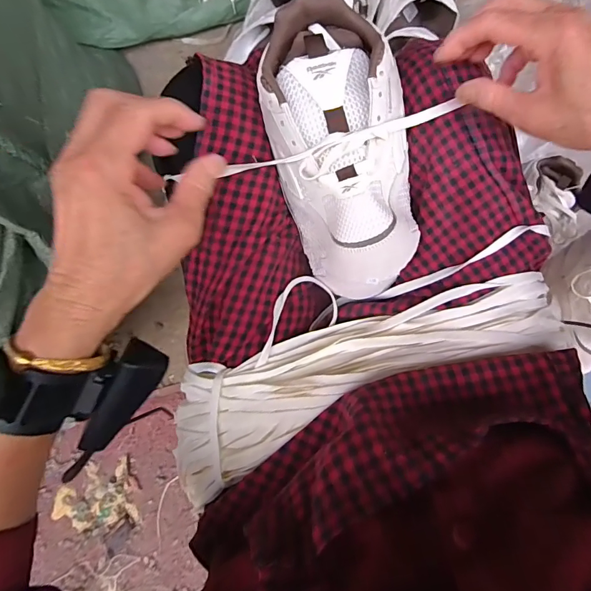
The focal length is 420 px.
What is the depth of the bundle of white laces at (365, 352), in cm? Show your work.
Endpoints: (177, 440), (543, 277)
True size ~ 33.4 cm
Size in the image = sqrt((543 - 177)**2 + (440 - 277)**2) = 401 px
Distance = focal length * true size / size in the image = 420 * 33.4 / 401 = 35.0 cm
